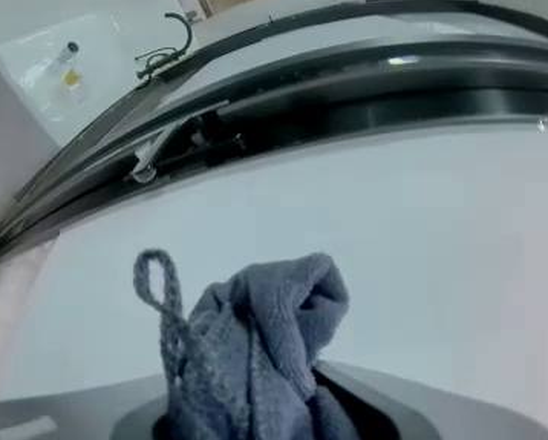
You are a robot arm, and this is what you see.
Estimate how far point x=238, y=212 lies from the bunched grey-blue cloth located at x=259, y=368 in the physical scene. roughly 155 mm
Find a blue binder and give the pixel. not in view
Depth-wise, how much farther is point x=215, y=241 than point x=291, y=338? roughly 117 mm
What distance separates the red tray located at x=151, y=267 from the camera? can't see any red tray
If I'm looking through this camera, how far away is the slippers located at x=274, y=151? not in the image
